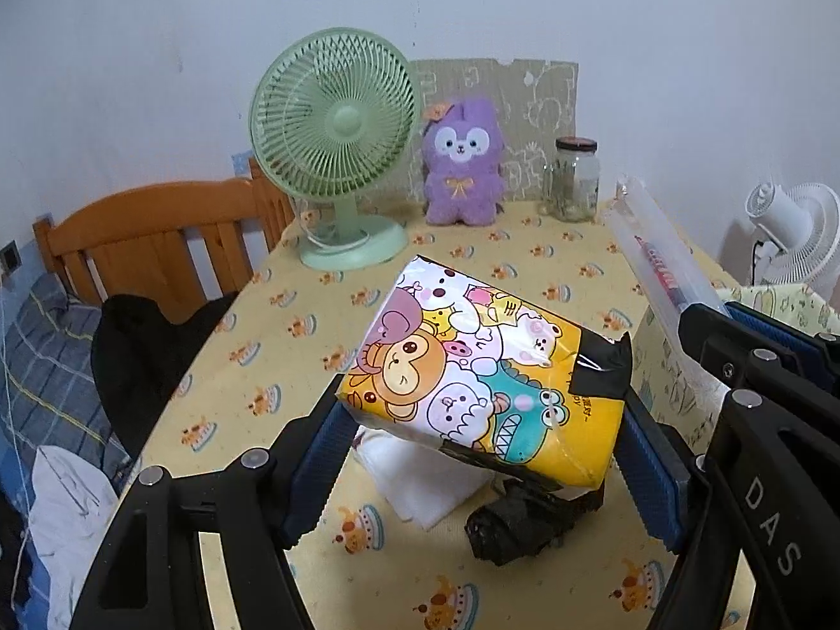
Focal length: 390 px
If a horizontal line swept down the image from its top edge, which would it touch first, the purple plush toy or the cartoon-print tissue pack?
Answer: the purple plush toy
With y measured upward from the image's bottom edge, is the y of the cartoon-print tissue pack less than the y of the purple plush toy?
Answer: yes
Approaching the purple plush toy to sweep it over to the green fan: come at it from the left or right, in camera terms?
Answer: right
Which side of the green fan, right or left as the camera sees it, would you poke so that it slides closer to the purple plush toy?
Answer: left
